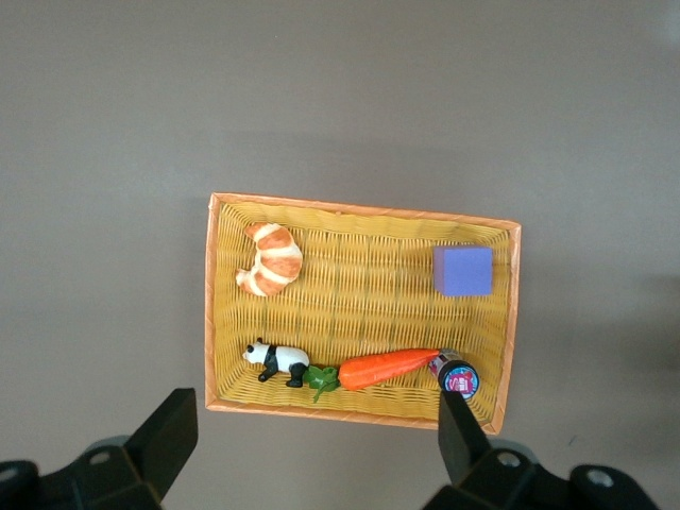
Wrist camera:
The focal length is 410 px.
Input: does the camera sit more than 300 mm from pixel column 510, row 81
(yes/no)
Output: yes
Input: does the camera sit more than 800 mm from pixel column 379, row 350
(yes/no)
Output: no
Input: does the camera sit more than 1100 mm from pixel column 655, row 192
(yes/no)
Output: no
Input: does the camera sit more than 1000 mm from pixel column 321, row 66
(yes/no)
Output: no
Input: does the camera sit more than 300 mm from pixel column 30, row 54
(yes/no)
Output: yes
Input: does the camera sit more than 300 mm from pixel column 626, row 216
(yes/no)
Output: yes
